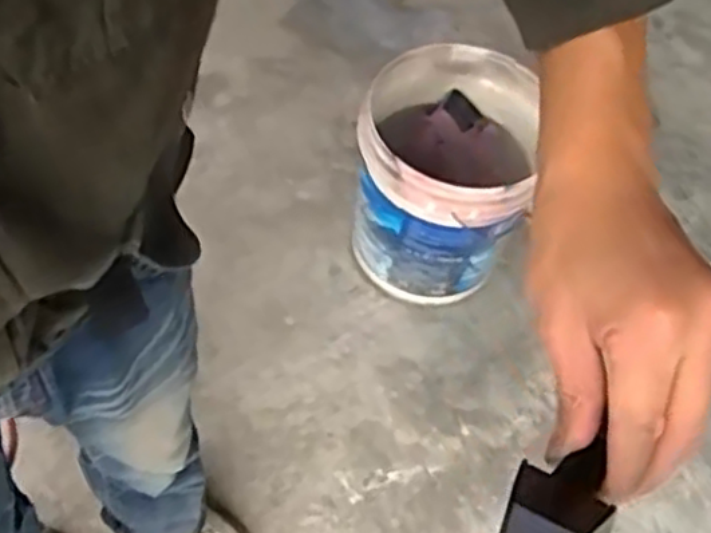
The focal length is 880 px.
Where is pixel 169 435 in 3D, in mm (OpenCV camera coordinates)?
(-174, 158, 819)

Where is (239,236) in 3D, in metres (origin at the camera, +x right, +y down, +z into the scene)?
(-0.213, -0.055, 1.596)

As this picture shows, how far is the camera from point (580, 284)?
1.115 ft

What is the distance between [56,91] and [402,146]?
1.135m

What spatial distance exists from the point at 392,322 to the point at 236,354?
27.4 cm

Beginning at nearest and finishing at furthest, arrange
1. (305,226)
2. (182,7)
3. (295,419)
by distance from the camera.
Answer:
(182,7) < (295,419) < (305,226)

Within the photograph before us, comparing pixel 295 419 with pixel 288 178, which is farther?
pixel 288 178

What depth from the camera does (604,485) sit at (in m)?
0.338

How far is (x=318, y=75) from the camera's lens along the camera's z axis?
1.855 metres

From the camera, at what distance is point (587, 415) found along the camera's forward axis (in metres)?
0.350

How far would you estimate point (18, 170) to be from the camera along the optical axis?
300 millimetres

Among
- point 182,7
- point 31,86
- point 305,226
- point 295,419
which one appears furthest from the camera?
point 305,226

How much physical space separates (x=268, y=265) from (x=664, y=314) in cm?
127.8

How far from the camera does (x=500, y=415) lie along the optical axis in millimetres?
1459

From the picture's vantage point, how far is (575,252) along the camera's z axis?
0.341 meters

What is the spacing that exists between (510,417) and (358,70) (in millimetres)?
831

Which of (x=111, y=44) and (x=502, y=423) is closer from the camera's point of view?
(x=111, y=44)

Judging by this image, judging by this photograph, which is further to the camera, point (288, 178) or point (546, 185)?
point (288, 178)

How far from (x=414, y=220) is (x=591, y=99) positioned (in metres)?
1.019

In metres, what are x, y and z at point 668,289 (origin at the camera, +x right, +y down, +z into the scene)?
(0.113, 0.008, 0.319)

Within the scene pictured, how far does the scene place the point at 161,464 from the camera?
87.3 cm

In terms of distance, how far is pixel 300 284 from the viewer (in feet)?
5.056

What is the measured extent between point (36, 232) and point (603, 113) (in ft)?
0.730
